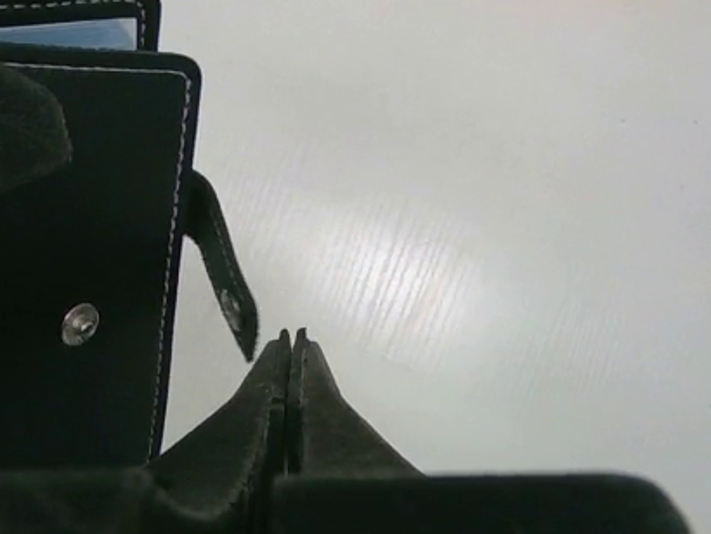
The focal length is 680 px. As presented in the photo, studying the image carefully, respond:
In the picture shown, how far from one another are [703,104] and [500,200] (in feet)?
0.502

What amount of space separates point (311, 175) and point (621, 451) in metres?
0.247

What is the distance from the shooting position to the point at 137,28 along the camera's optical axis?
0.126 m

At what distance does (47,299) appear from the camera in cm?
12.0

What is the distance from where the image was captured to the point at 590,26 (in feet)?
1.365

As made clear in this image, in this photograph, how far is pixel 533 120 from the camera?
40.4 cm

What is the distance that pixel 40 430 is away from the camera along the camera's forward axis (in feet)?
0.432

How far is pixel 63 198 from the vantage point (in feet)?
0.377

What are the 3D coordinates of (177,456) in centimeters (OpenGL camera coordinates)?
(-2.3, -2.4, -8.5)

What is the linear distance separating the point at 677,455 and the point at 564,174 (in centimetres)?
18.5

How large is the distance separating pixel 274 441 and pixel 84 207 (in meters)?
0.058

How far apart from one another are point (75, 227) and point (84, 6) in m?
0.039

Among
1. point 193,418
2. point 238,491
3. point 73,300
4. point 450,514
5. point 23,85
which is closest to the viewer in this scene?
point 450,514

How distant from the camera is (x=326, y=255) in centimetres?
37.0

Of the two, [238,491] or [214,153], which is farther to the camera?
[214,153]

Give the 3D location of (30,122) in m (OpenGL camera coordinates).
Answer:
(-0.049, 0.022, -0.101)

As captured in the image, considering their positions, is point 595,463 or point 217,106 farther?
point 595,463

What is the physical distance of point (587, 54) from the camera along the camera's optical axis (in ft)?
1.360

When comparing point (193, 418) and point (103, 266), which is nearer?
point (103, 266)

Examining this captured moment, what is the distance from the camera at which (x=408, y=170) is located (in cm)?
38.4

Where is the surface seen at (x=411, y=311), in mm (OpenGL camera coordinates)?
(31, -25, -382)

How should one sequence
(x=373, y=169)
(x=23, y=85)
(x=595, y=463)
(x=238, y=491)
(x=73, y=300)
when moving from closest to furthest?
1. (x=238, y=491)
2. (x=23, y=85)
3. (x=73, y=300)
4. (x=373, y=169)
5. (x=595, y=463)

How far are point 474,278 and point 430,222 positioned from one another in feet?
0.133
